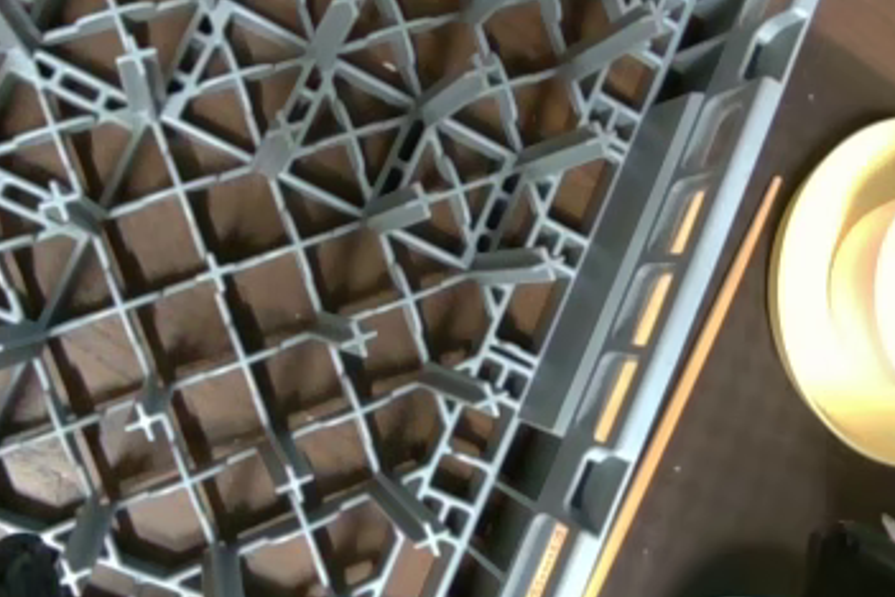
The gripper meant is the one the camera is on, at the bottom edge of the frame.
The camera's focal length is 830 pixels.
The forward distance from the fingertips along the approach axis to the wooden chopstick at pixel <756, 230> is 32.5 centimeters.
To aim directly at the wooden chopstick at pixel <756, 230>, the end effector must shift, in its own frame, down.
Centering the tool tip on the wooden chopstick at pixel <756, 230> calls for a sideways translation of 17.2 centimeters right.
